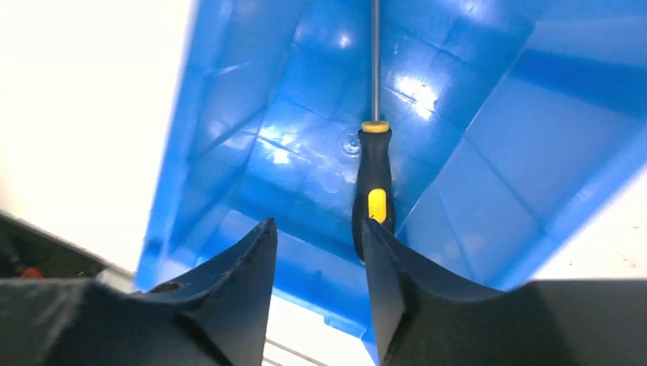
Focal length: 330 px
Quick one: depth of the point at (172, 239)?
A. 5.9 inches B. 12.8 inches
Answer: A
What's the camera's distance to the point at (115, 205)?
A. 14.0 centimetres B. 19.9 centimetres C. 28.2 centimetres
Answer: C
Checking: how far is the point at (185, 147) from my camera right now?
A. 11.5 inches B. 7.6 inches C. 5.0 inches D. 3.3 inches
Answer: C
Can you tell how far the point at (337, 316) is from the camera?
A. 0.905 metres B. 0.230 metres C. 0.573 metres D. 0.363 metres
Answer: B
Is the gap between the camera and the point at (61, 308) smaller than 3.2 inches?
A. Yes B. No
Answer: A
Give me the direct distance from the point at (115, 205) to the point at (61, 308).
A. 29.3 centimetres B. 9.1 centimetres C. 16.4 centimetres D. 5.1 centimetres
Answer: A
